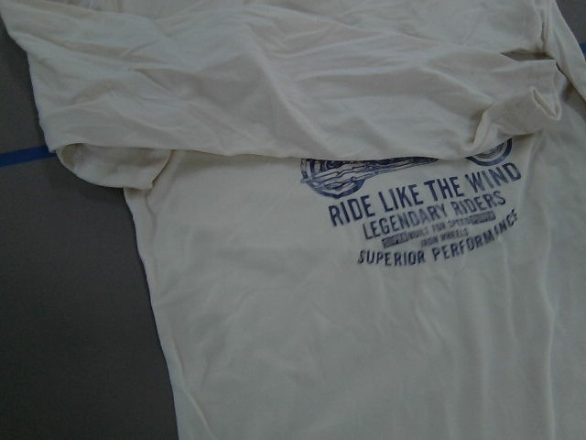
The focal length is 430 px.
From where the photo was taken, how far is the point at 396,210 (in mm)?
312

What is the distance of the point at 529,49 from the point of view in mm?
349

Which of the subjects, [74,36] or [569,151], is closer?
[74,36]

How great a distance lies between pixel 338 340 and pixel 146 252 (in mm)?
143

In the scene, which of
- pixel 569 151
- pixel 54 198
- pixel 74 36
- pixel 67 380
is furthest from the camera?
pixel 569 151

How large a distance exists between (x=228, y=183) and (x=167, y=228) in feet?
0.17

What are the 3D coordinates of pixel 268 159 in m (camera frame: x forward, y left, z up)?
(0.311, 0.018, 0.046)

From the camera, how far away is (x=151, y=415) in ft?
0.88

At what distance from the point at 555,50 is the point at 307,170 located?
23.2 cm

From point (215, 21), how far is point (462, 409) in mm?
336

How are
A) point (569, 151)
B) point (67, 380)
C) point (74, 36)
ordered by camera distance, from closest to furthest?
point (67, 380) < point (74, 36) < point (569, 151)

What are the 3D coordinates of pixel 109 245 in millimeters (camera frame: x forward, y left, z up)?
(288, 125, -15)

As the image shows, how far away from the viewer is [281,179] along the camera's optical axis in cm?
30.8

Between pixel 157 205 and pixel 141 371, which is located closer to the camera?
pixel 141 371

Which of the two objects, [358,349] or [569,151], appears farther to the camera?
[569,151]

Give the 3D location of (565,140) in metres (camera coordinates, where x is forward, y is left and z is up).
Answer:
(0.342, -0.219, 0.066)

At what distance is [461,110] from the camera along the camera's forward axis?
0.33 metres

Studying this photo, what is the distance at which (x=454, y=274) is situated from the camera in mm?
306

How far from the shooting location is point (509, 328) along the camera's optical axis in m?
0.30

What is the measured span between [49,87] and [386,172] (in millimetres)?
255

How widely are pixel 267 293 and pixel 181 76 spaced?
175mm

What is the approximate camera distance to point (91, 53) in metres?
0.32

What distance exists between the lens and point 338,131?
1.041 feet
